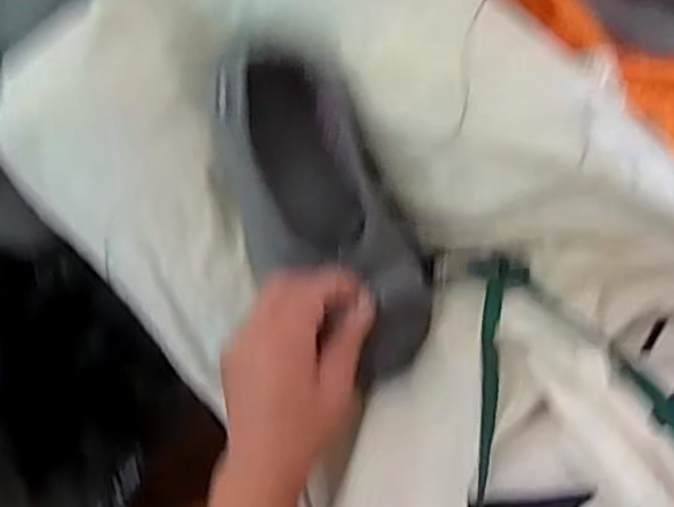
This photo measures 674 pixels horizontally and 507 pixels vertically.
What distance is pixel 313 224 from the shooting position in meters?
0.476

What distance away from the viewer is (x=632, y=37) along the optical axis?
0.733 metres

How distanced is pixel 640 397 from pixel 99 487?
589 mm

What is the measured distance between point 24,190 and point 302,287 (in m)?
0.239

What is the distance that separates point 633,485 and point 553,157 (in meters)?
0.260

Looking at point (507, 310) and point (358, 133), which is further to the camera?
point (358, 133)

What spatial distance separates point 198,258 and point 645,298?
27.3 centimetres

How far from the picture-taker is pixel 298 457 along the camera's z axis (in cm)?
42.3

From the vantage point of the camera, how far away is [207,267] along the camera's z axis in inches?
19.45

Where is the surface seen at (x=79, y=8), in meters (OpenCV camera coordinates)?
(-0.171, -0.163, 0.505)

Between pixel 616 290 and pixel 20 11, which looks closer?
pixel 616 290

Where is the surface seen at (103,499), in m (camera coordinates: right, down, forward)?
(-0.225, 0.237, 0.721)

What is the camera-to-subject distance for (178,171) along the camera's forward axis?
48.9cm

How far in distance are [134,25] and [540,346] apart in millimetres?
341

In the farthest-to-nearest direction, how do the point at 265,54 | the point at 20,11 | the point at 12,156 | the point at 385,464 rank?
the point at 20,11 → the point at 12,156 → the point at 265,54 → the point at 385,464

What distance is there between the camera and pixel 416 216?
50.4 cm

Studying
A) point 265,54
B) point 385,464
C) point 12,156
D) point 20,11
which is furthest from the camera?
point 20,11

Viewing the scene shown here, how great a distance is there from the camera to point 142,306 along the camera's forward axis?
53.0cm

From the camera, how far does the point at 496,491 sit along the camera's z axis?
0.983ft

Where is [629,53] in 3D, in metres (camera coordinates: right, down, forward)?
(0.287, -0.196, 0.740)

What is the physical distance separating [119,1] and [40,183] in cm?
13.7

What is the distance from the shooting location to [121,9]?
0.507 meters

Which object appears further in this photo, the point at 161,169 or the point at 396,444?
the point at 161,169
